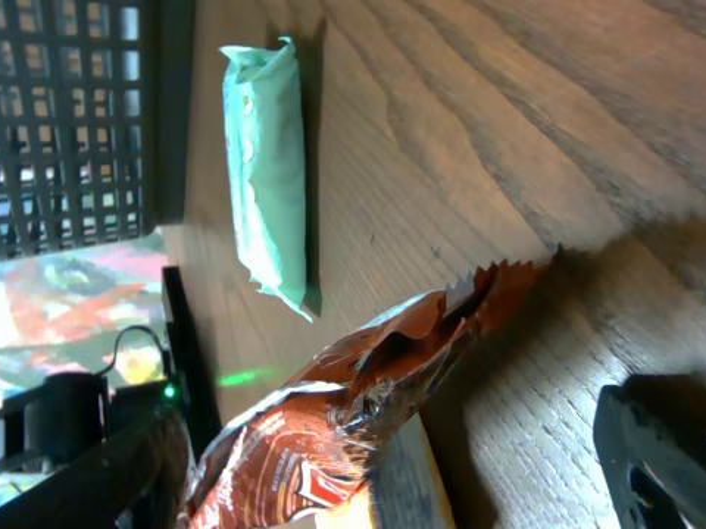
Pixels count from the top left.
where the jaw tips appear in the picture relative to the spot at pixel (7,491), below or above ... above
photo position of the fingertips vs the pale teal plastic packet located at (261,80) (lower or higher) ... lower
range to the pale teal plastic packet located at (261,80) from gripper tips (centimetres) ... 16.2
